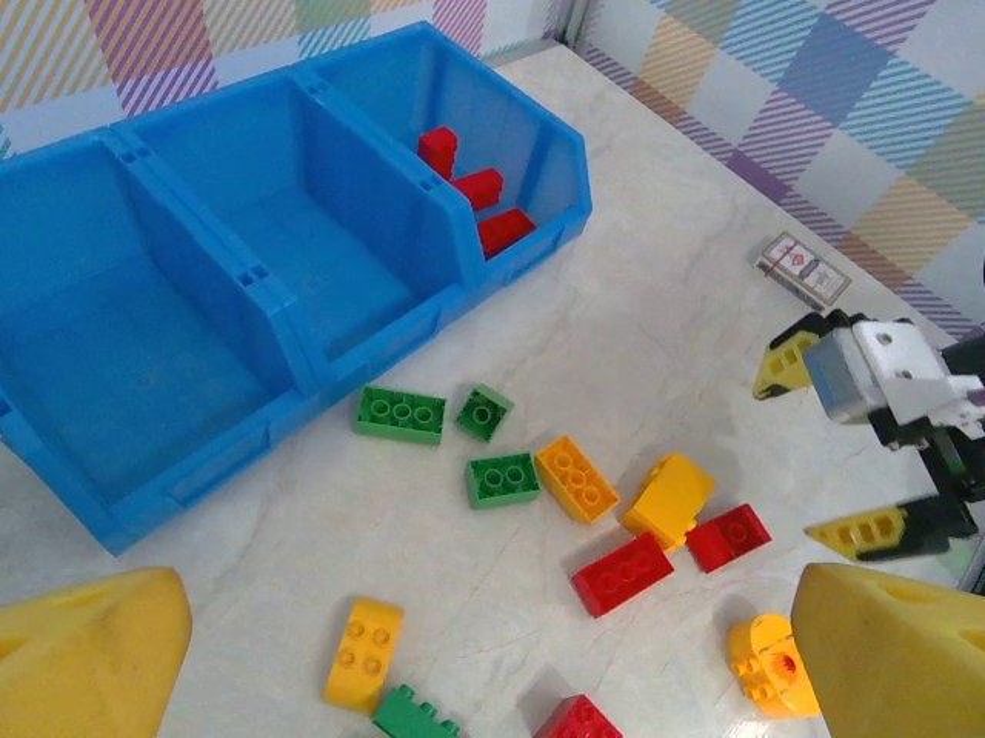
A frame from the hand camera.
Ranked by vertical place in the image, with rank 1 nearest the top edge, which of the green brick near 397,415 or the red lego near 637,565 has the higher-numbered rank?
the red lego
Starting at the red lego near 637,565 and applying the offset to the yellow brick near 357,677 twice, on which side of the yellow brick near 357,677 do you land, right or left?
left
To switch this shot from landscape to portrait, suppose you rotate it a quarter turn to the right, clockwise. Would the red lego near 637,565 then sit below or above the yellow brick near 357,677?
below
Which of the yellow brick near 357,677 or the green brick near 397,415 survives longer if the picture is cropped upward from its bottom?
the green brick
